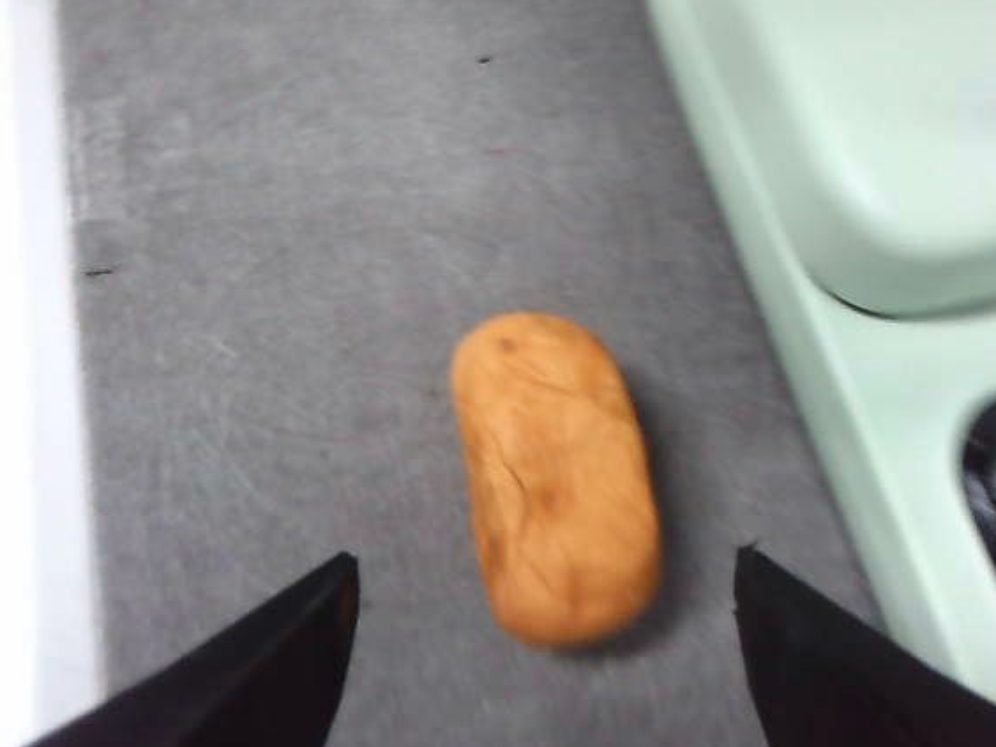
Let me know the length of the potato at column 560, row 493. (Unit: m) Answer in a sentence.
Based on the photo, the length of the potato at column 560, row 493 is estimated at 0.089 m.
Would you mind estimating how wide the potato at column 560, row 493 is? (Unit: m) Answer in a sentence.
The true width of the potato at column 560, row 493 is 0.046 m.
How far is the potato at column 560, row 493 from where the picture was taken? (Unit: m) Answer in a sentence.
From the lens, the potato at column 560, row 493 is about 0.200 m away.
